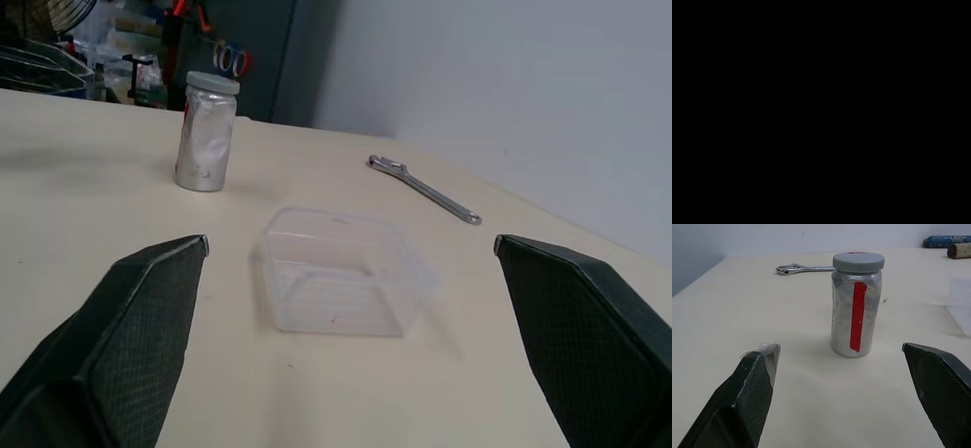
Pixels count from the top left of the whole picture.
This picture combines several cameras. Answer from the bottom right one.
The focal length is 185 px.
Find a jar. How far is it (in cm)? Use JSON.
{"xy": [855, 312], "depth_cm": 18.3}
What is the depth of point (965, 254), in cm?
53.7
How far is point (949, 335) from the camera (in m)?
0.23
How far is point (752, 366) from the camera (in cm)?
6.8
